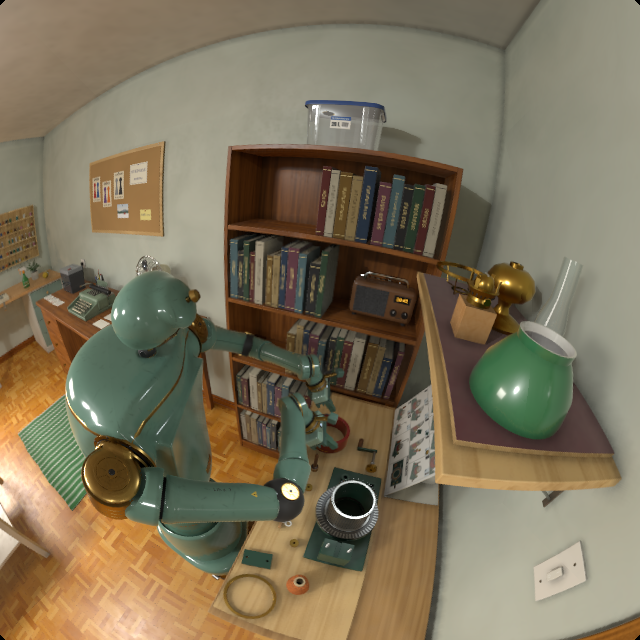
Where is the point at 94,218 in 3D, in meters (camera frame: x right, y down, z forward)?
(-1.841, -0.828, 1.556)

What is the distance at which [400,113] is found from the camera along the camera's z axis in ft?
2.810

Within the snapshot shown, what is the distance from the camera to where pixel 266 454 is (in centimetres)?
159.8

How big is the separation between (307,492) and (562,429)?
715 millimetres

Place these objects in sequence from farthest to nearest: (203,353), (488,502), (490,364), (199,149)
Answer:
(203,353) > (199,149) > (488,502) > (490,364)

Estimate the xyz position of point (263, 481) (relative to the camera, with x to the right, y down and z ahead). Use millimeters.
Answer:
(-345, 986, 1426)

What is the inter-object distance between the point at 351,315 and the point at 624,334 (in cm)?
95.4

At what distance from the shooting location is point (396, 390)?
118.1cm

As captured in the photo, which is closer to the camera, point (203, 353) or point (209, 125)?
point (209, 125)

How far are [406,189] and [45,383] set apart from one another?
10.542 feet

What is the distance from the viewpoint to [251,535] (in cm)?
56.2

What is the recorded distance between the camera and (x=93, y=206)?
1510 mm

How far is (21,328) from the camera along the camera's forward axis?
181.9cm

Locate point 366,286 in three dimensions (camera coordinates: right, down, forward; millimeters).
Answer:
(182, -131, 1042)

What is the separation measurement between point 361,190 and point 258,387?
1.036 meters

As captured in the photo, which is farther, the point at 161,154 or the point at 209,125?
the point at 161,154

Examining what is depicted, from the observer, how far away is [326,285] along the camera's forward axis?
102.8 cm

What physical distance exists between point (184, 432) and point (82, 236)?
2.458m

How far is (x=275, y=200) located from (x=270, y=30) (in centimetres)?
96.0

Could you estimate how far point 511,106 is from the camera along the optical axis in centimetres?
62.5

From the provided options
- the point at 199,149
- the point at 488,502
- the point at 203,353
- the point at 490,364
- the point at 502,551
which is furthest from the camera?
the point at 203,353

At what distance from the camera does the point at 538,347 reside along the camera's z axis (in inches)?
9.01

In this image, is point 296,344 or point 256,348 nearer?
point 256,348
